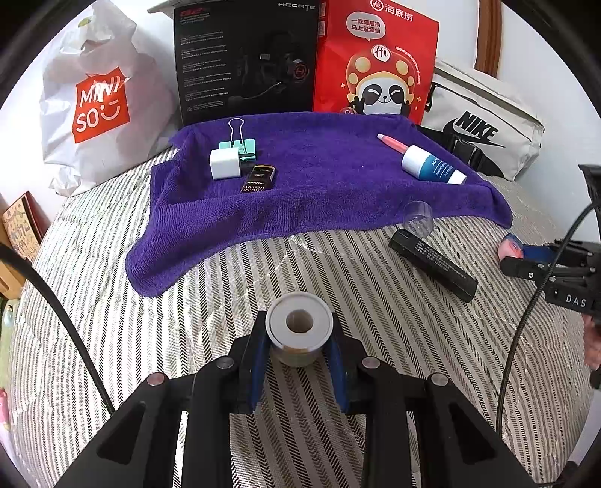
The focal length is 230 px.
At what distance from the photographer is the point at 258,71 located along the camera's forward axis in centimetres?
24.8

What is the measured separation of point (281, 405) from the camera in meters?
0.098

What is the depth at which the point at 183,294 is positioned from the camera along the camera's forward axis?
13.6 centimetres

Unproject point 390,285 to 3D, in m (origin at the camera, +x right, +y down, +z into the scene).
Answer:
(0.063, 0.017, 0.147)

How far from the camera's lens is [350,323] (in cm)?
12.9

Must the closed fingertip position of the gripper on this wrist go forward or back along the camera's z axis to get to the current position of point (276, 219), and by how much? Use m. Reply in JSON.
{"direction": "forward", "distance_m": 0.024}

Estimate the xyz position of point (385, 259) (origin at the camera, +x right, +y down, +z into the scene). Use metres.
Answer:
(0.066, -0.001, 0.161)

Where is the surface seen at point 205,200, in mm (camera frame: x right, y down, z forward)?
(-59, -39, 136)

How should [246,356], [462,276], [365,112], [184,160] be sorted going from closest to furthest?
[246,356] → [462,276] → [184,160] → [365,112]

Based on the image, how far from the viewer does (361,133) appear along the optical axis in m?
0.305

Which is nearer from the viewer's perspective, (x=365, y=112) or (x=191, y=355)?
(x=191, y=355)

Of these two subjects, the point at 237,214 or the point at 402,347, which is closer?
the point at 402,347

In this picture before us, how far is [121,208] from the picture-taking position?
0.639ft

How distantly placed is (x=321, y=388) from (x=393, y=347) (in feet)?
0.158

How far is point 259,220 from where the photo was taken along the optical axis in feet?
0.496

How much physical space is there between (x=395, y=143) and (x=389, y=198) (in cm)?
19.1

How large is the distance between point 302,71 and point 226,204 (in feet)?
0.947

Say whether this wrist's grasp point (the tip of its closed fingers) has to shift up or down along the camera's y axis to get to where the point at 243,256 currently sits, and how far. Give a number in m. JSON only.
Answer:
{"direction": "up", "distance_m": 0.038}

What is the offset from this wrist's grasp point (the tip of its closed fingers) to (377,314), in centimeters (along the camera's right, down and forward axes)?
(5.0, -0.2, 0.3)

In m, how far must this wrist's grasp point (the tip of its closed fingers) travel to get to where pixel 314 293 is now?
0.021

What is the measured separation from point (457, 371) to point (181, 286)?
0.187m

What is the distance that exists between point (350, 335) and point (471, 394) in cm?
9.3

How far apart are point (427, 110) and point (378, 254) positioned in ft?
1.325

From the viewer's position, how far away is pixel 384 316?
0.433 ft

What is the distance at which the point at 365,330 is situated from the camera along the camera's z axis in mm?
126

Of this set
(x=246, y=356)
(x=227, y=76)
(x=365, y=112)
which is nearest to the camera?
(x=246, y=356)

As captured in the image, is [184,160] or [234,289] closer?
[234,289]
